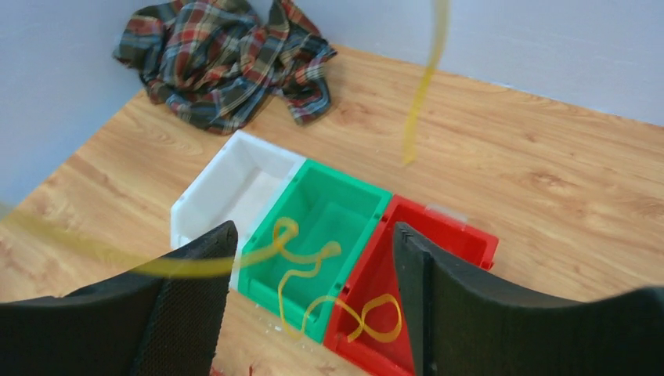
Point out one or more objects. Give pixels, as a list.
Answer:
- yellow cable (425,78)

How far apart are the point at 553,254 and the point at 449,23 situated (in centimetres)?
36.2

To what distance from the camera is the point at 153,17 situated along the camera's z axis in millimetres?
658

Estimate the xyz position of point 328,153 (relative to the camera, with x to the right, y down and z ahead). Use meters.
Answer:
(-0.001, -0.051, 0.533)

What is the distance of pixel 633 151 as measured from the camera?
456 millimetres

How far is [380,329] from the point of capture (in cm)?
38.7

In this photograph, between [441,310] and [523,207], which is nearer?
[441,310]

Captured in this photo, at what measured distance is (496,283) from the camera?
0.264ft

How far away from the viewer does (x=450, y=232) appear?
371 mm

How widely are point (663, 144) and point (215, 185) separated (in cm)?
61.7

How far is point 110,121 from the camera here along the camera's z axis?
0.652 meters

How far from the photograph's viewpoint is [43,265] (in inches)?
19.89

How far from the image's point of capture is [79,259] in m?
0.501

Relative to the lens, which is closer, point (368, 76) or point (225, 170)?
point (225, 170)

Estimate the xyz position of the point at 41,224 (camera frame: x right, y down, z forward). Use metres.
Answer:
(-0.472, 0.063, 0.546)

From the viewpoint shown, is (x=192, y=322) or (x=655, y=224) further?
(x=655, y=224)

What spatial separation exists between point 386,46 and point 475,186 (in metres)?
0.312

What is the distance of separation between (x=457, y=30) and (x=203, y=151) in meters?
0.456
